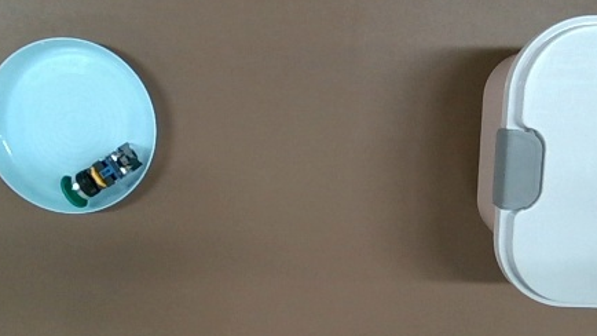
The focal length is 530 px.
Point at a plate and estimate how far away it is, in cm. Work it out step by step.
Pixel: (62, 102)
Edge pixels: (4, 61), (131, 189)
Apparent span = √((131 - 4)² + (189 - 61)²) = 180 px
True span ≈ 18.6 cm
Distance from the camera = focal length · true span / apparent span = 530 · 18.6 / 180 = 54.8 cm
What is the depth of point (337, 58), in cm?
56.1
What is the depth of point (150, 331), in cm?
61.4
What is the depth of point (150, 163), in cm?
57.5
